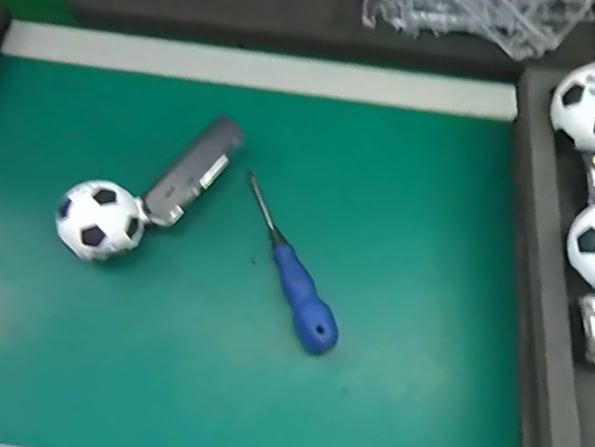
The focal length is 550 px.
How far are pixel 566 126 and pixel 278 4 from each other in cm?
31.2

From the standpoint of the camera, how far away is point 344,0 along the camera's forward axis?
56.1 cm

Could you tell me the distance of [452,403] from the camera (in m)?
0.446

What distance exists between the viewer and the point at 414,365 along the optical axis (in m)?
0.457

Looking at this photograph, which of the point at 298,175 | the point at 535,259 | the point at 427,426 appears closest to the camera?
the point at 535,259

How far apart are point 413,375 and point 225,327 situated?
162 mm

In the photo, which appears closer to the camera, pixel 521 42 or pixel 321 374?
pixel 321 374

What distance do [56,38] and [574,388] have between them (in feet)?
1.811

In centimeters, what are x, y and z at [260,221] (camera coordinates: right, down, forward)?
(-3.3, -0.2, 48.6)

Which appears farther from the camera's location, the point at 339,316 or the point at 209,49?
the point at 209,49

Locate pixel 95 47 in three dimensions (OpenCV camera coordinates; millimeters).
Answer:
(-204, -177, 556)

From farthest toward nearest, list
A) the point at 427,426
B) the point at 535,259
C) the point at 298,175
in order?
the point at 298,175 → the point at 427,426 → the point at 535,259

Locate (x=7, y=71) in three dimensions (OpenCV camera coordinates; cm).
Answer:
(-27.2, -14.2, 51.6)

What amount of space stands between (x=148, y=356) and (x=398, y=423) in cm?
22.0

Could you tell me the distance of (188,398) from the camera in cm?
46.2

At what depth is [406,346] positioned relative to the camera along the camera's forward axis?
0.462 metres

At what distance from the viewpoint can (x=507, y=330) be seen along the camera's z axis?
17.55 inches

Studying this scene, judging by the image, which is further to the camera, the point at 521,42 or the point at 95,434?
the point at 521,42

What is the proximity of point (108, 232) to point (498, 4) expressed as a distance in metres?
0.446

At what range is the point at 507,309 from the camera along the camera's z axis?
17.74 inches

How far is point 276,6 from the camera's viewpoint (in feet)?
1.860

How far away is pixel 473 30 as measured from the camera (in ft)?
1.822

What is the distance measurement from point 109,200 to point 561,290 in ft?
1.119
